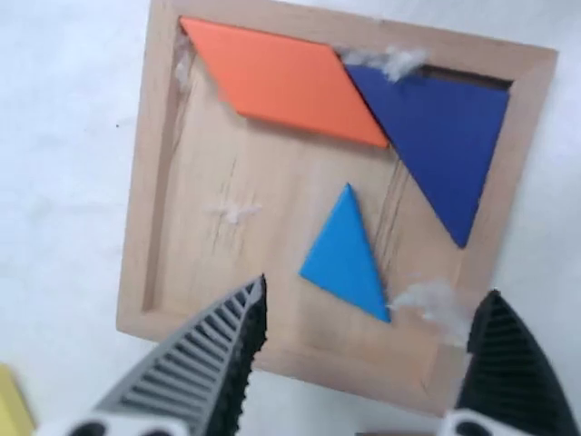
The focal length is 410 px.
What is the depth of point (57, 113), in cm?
15.0
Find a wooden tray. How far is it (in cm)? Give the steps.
Location: (202, 156)
Edges: (133, 167), (501, 232)
Size in the image = √((501 − 133)² + (232 − 167)²) = 374 px
Actual size ≈ 12.0 cm
Distance = focal length × actual size ÷ size in the image = 410 × 12.0 ÷ 374 = 13.2 cm
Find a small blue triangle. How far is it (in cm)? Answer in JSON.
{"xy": [339, 262], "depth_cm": 13.7}
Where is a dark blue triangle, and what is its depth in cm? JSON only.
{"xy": [442, 124], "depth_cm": 12.1}
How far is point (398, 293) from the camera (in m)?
0.139
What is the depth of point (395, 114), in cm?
12.3
